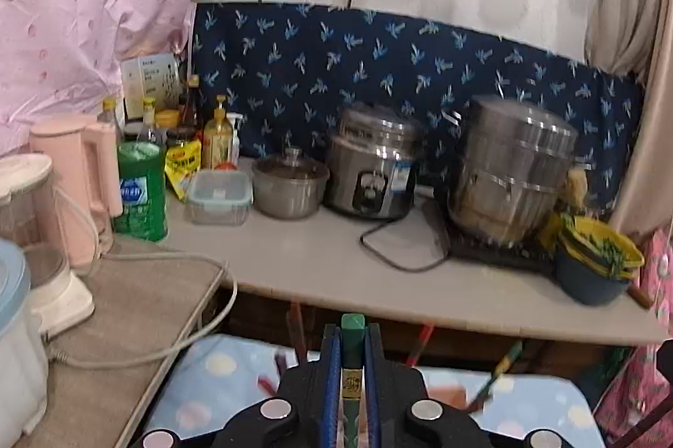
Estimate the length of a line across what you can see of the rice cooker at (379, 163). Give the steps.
True size ≈ 19.8 cm
Opposite edges: (328, 156), (410, 168)
Size in pixels = √((410 − 328)² + (168 − 156)²) = 83 px
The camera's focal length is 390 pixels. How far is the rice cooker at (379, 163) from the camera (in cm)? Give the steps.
Distance from the camera = focal length × true size ÷ size in pixels = 390 × 19.8 ÷ 83 = 93.0 cm
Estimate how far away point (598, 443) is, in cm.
45.7
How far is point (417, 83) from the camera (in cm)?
103.2
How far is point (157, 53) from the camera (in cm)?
91.5
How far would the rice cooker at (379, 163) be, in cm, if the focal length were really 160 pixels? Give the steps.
Distance from the camera = focal length × true size ÷ size in pixels = 160 × 19.8 ÷ 83 = 38.2 cm
